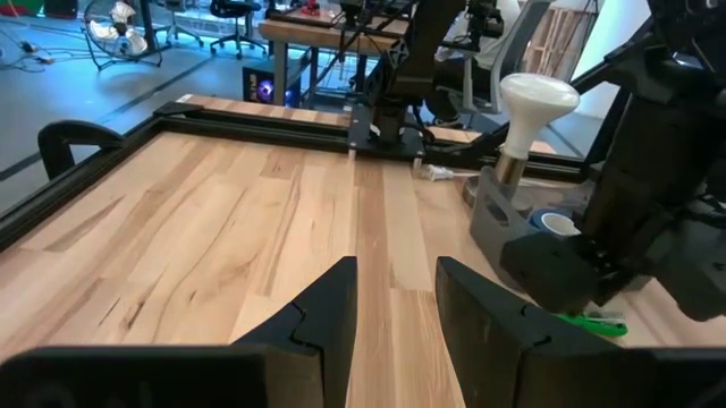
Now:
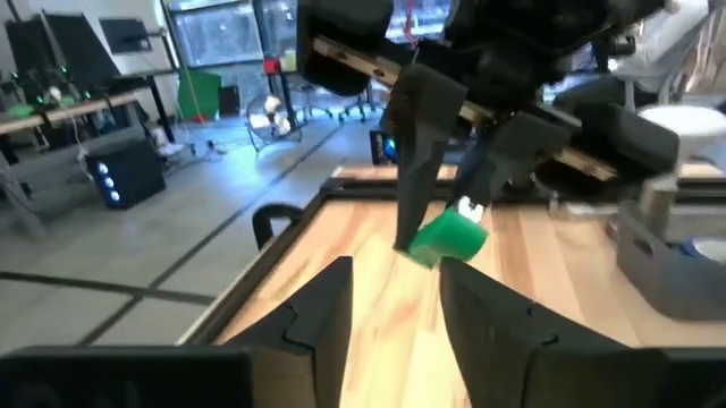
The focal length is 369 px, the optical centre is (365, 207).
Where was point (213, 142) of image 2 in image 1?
[32, 46]
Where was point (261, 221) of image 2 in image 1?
[53, 143]
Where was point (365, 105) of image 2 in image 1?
[243, 42]
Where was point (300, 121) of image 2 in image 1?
[160, 43]
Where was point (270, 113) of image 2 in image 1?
[119, 23]
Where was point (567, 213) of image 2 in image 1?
[429, 172]
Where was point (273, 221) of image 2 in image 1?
[75, 146]
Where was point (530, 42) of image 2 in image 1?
moved
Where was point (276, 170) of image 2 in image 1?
[124, 96]
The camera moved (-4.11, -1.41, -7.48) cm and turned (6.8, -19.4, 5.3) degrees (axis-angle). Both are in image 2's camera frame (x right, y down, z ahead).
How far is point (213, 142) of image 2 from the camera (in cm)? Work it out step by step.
In image 1: (32, 46)
Lens distortion: small
Corrected for the turn = (32, 46) rotated by (-6.8, 19.4, -5.3) degrees = (210, 141)
Disparity in x = 210 − 213 = -3 px, too small to triangulate
Estimated depth ≈ 452.4 cm
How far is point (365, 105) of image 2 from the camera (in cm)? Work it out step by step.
In image 1: (243, 42)
Lens distortion: small
Corrected for the turn = (243, 42) rotated by (-6.8, 19.4, -5.3) degrees = (363, 105)
Disparity in x = 363 − 365 = -2 px, too small to triangulate
Estimated depth ≈ 471.1 cm
